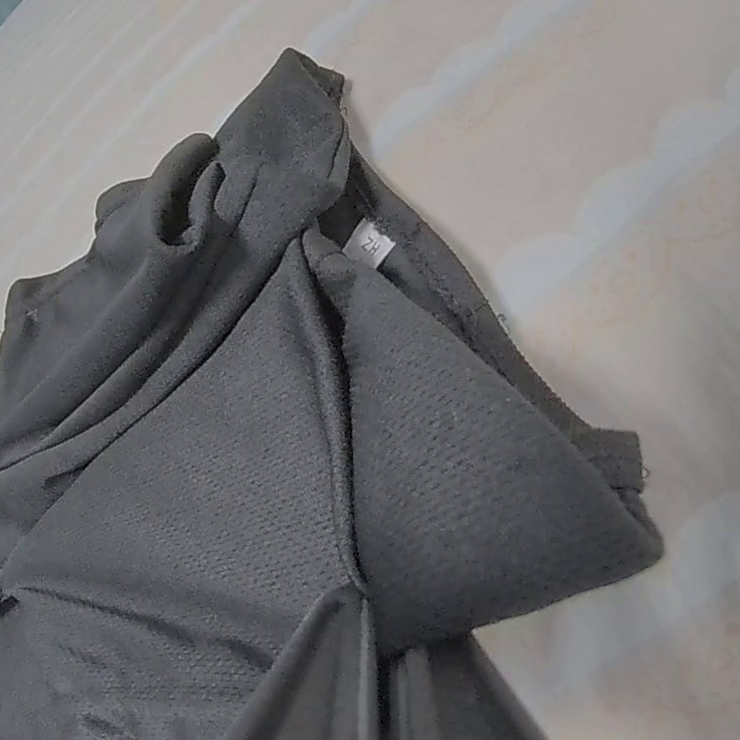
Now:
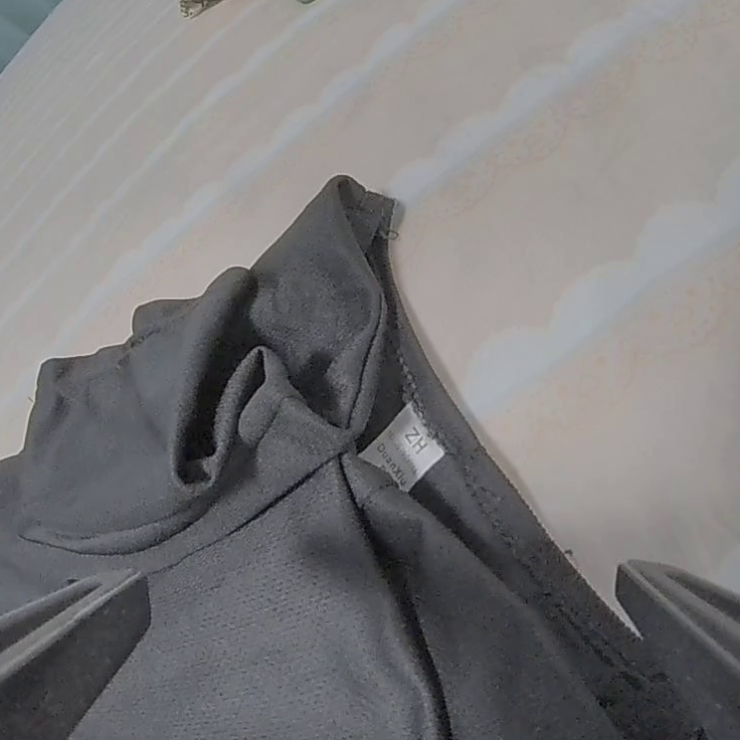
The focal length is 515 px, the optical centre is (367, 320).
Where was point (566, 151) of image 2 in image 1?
[568, 66]
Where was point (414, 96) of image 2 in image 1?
[403, 33]
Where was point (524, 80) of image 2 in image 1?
[517, 8]
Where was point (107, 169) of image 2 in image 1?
[76, 144]
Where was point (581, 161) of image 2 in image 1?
[584, 74]
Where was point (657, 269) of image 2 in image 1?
[677, 164]
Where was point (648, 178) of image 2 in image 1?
[655, 84]
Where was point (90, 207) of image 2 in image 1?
[58, 183]
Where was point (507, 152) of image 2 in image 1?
[507, 73]
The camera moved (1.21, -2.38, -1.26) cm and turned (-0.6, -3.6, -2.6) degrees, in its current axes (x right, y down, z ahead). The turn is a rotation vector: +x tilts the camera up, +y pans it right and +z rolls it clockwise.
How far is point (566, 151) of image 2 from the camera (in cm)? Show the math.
Match in image 1: (568, 66)
Lens distortion: too large to triangulate
Estimated depth ≈ 15.1 cm
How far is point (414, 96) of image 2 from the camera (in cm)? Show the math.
Match in image 1: (403, 33)
Lens distortion: too large to triangulate
Estimated depth ≈ 19.6 cm
